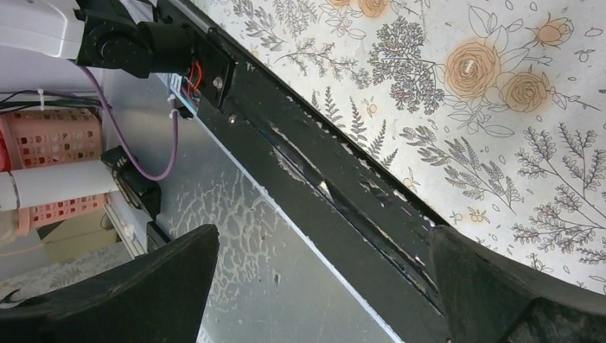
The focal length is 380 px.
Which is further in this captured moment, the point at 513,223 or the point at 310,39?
the point at 310,39

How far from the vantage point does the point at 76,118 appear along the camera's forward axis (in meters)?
0.81

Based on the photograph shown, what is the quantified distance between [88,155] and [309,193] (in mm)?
643

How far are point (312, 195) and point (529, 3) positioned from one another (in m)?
0.26

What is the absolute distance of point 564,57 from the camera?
0.23 meters

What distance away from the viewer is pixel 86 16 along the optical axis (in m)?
0.39

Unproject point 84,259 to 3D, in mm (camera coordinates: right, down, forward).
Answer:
(-1378, 560, 2410)

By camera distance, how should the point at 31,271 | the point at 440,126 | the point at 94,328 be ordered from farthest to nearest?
the point at 31,271 > the point at 440,126 > the point at 94,328

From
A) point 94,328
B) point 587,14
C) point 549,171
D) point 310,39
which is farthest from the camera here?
point 310,39

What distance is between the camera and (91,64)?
0.42 metres

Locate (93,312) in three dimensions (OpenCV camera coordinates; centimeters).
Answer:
(-3.9, 2.7, 7.1)

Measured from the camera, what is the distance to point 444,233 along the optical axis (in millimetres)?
128

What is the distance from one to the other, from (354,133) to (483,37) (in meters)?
0.14

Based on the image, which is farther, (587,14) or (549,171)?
(549,171)

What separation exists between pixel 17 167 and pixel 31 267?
1869mm

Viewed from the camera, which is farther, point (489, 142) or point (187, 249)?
point (489, 142)

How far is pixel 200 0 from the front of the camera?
499mm

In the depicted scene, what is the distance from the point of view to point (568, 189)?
0.23 meters

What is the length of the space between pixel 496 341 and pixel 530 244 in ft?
0.68

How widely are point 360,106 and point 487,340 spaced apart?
0.27 meters

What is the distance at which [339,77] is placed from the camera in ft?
1.17

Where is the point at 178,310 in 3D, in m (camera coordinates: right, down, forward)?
(-0.036, 0.041, 0.110)

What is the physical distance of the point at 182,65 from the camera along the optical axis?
1.650ft
